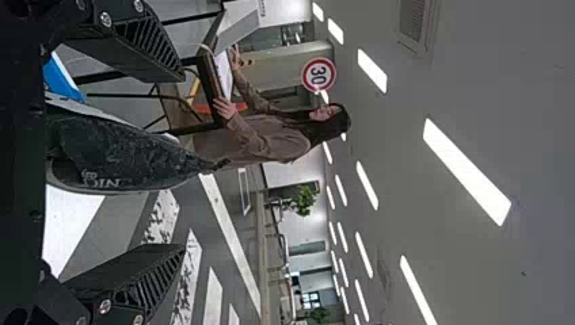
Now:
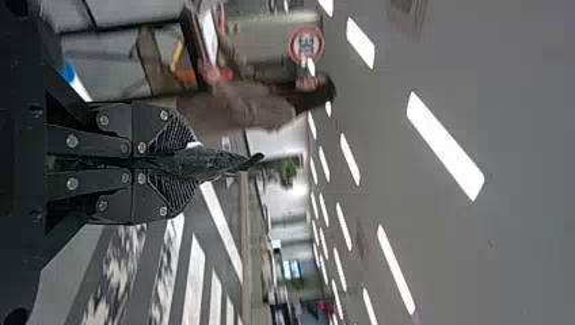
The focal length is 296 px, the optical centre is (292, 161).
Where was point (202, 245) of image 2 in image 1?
[219, 277]
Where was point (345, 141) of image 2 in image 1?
[361, 168]
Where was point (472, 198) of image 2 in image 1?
[500, 224]
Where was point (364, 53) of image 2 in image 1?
[376, 80]
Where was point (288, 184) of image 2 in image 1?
[305, 213]
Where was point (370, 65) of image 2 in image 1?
[384, 90]
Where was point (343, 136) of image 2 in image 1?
[359, 163]
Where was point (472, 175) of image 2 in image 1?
[497, 200]
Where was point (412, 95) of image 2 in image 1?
[428, 121]
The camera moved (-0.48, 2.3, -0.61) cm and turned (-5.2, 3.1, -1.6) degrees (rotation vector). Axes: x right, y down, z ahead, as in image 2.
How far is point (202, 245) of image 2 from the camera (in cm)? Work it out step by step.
Same point in image 1: (219, 277)
Lens distortion: small
Without the rotation = (219, 277) rotated by (5.2, -3.1, 1.6) degrees = (201, 246)
Disparity in x = 201 - 202 = -1 px, too small to triangulate
Depth by eye: about 397.6 cm
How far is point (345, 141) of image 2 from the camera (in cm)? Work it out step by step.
Same point in image 1: (361, 168)
Lens distortion: small
Without the rotation = (361, 168) rotated by (5.2, -3.1, 1.6) degrees = (345, 143)
Disparity in y = 143 - 141 = 2 px, too small to triangulate
Depth by eye: about 641.5 cm
